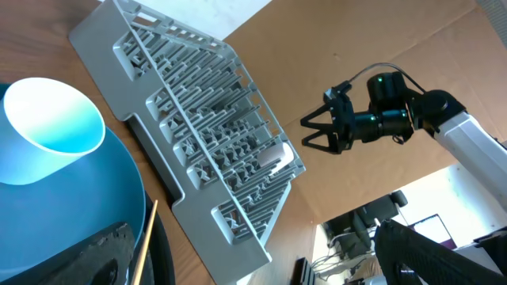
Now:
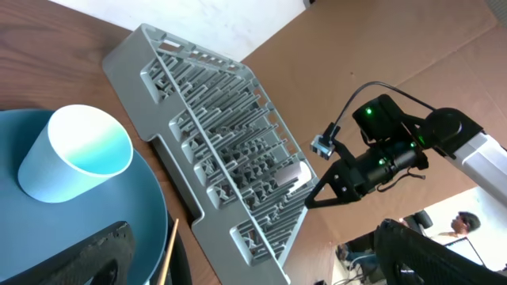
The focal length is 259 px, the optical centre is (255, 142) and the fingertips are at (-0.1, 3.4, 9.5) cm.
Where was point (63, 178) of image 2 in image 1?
[28, 158]
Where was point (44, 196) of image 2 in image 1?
[8, 178]
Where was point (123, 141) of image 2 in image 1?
[93, 117]
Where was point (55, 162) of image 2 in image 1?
[17, 141]
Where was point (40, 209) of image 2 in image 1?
[6, 192]
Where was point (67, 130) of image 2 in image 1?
[28, 104]
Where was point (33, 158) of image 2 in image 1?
out of view
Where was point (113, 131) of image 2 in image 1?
[82, 107]
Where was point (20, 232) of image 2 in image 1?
out of view
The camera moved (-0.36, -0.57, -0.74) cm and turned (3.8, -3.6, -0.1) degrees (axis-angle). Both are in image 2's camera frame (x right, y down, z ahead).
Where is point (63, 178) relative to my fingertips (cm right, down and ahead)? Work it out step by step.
Same point in image 1: (28, 158)
Lens distortion: small
Corrected for the turn = (28, 158) rotated by (-3.8, 3.6, 0.1) degrees = (54, 174)
Disparity in x = 54 - 63 = -9 px, too small to triangulate
Depth by eye: about 22.2 cm
Right of the camera: about -16.7 cm
Down from the camera: about 3.1 cm
Offset = (right, down, depth) - fingertips = (-16.7, 3.1, 22.2) - (-0.1, 3.4, 9.5) = (-16.6, -0.3, 12.7) cm
Would the fingertips close on that exact spot? no
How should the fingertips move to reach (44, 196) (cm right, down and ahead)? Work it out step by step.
Same point in image 1: (8, 178)
Lens distortion: small
Corrected for the turn = (8, 178) rotated by (-3.8, 3.6, 0.1) degrees = (35, 193)
Disparity in x = 35 - 44 = -9 px, too small to triangulate
Depth by eye: about 24.4 cm
Right of the camera: about -20.2 cm
Down from the camera: about 5.2 cm
Offset = (right, down, depth) - fingertips = (-20.2, 5.2, 24.4) - (-0.1, 3.4, 9.5) = (-20.1, 1.8, 14.9) cm
Would the fingertips close on that exact spot? no
